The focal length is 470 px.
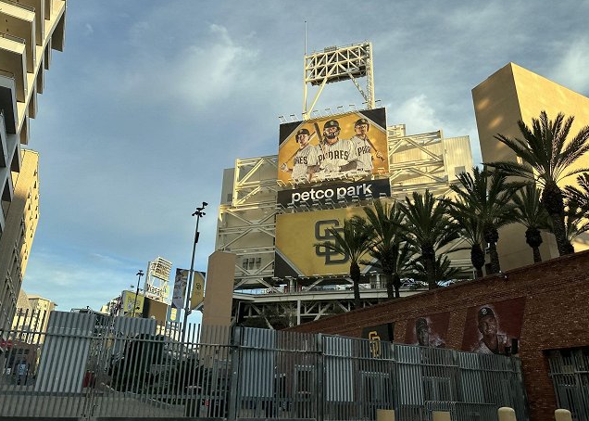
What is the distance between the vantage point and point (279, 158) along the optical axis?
210ft

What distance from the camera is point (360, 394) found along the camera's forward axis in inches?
590

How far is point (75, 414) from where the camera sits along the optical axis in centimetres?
1099

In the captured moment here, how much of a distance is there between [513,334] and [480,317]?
2178 millimetres

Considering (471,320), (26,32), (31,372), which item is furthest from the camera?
(26,32)

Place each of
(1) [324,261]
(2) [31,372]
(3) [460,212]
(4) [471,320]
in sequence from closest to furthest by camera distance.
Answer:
(2) [31,372] → (4) [471,320] → (3) [460,212] → (1) [324,261]

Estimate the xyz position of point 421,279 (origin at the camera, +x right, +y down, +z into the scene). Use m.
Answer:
(10.01, 5.41, 36.82)

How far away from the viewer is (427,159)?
60.0 metres

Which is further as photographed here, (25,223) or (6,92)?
(25,223)

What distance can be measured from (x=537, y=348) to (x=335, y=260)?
37554mm

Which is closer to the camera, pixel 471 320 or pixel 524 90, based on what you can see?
pixel 471 320

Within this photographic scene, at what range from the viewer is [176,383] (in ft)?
40.2

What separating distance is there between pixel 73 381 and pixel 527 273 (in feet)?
59.0

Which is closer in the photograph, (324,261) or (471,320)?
(471,320)

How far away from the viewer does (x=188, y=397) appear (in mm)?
12246

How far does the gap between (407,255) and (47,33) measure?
37042mm

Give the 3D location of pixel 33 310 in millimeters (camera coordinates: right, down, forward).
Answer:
(-6089, 2323, 11074)

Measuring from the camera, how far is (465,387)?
17736mm

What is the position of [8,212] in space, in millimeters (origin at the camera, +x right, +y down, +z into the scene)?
(-33887, 258, 56080)

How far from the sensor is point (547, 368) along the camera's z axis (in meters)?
18.8

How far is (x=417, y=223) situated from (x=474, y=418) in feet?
45.4

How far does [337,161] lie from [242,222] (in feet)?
51.8

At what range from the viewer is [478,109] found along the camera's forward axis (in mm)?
39744
